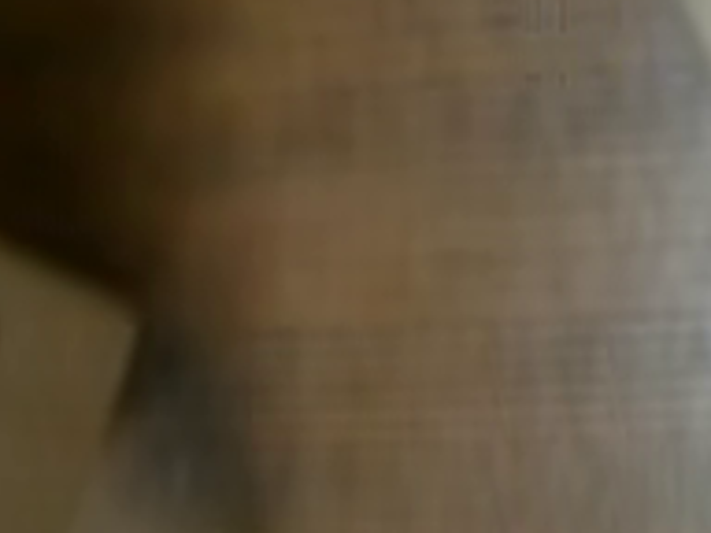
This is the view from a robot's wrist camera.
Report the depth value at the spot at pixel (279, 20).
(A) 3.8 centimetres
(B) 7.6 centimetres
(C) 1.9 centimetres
(B)
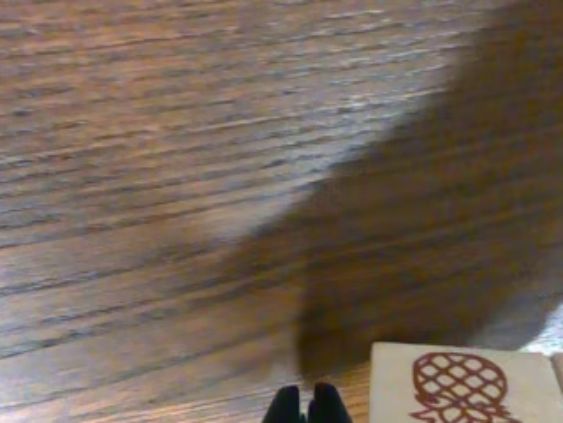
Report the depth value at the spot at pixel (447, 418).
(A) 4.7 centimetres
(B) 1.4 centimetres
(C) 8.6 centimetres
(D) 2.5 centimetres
(C)
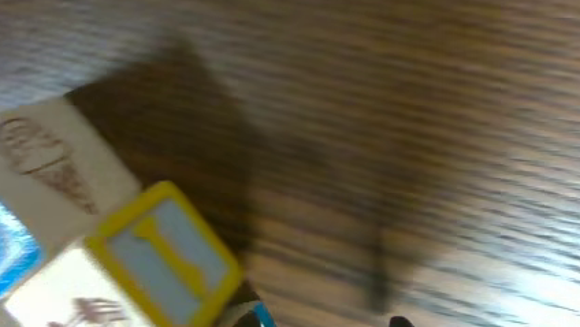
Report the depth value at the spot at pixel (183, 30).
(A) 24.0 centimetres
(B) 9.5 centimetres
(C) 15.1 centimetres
(B)
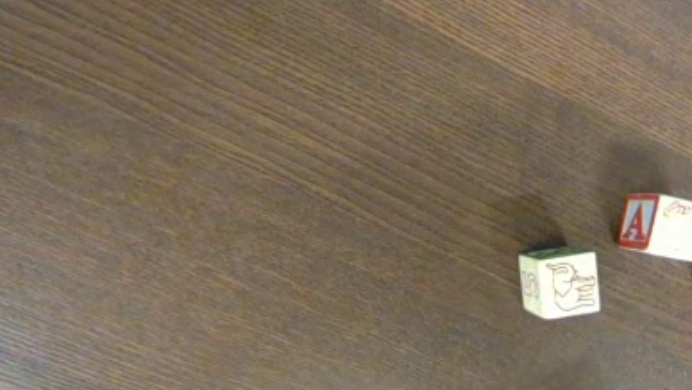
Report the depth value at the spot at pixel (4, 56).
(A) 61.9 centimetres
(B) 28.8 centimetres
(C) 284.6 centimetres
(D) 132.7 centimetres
(B)
